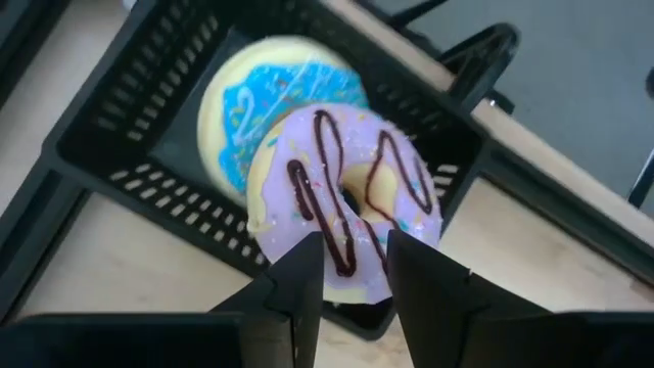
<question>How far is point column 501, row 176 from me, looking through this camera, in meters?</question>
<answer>roughly 0.205 meters</answer>
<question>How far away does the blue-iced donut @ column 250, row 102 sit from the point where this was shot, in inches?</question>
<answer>roughly 5.3 inches</answer>
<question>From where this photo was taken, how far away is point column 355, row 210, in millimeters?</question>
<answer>roughly 130 millimeters</answer>
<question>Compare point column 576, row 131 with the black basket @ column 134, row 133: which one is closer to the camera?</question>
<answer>the black basket @ column 134, row 133</answer>
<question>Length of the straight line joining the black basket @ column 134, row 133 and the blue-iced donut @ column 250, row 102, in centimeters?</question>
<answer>roughly 6.7 centimeters</answer>
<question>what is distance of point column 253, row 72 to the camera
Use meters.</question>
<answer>roughly 0.133 meters</answer>
